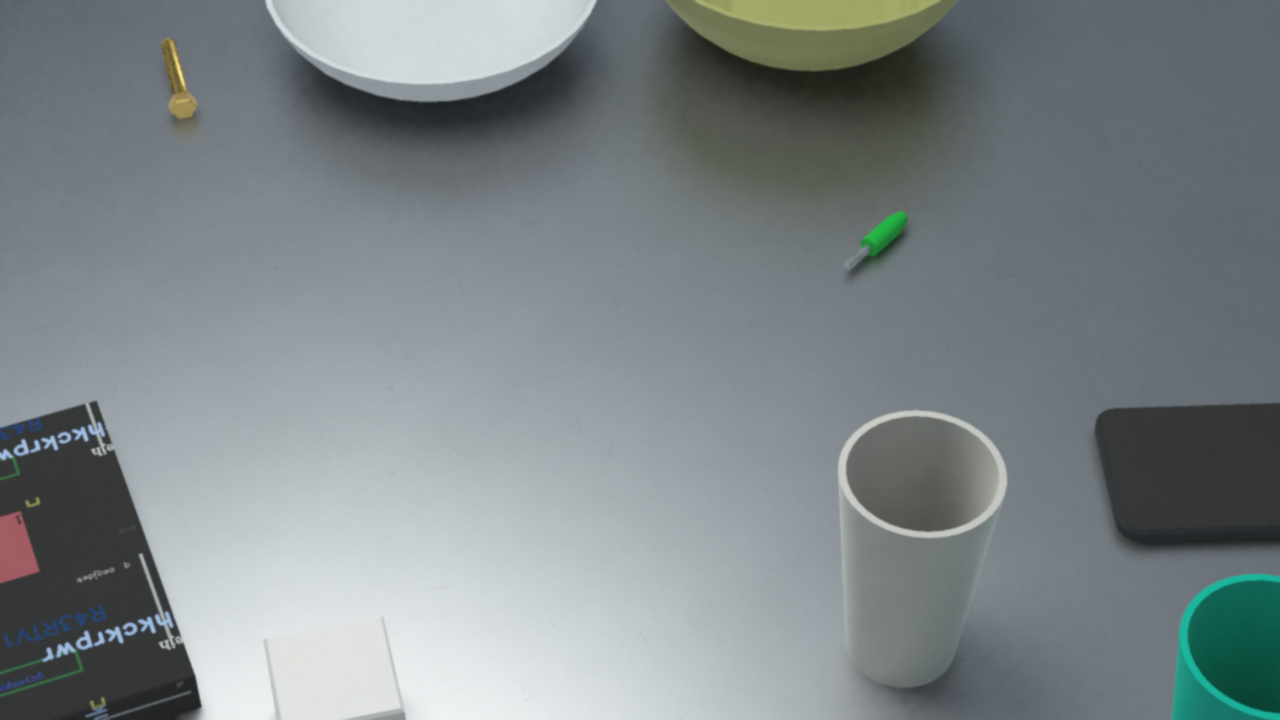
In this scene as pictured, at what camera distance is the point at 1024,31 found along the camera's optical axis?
1.378 meters

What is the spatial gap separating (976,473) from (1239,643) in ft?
0.404

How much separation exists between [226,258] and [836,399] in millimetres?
309

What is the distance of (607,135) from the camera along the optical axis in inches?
51.91

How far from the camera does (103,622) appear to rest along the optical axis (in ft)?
3.513

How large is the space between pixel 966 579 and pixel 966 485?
42mm

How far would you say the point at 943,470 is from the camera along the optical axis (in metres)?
1.050

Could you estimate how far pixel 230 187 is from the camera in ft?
4.232

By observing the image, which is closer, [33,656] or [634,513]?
[33,656]

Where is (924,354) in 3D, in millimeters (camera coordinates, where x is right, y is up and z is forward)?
(135, 3, 1212)

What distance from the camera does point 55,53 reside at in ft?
4.468

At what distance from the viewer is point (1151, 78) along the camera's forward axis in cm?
135.2

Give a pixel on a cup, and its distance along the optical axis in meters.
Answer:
(910,569), 1.008 meters

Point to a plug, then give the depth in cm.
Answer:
(879, 237), 125.3 cm

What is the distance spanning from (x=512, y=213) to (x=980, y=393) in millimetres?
254

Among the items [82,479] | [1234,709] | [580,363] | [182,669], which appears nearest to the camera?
[1234,709]

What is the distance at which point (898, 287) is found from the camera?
48.92 inches

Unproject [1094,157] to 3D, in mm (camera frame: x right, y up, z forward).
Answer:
(233, 104, 1308)

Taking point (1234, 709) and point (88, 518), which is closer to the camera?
point (1234, 709)
